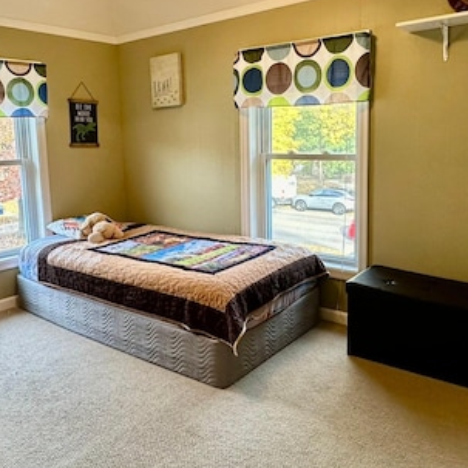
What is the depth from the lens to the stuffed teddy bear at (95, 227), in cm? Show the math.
Edges: (81, 226), (115, 226)
True size across the view ≈ 27.0 cm
Size in pixels = 115 − 81 = 34 px
Focal length ≈ 460 px
Distance = focal length × true size ÷ size in pixels = 460 × 27.0 ÷ 34 = 365.3 cm
